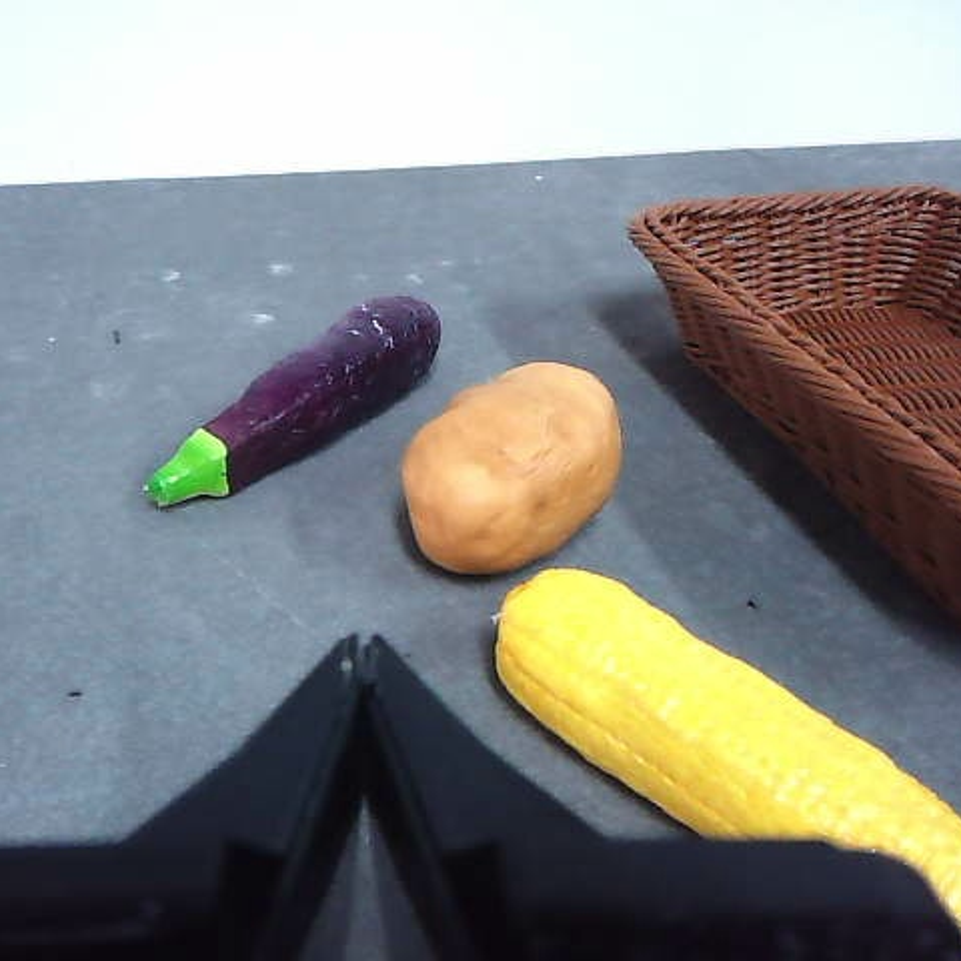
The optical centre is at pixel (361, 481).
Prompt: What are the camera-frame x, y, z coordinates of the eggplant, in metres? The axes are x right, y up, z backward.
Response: (-0.022, 0.036, -0.367)

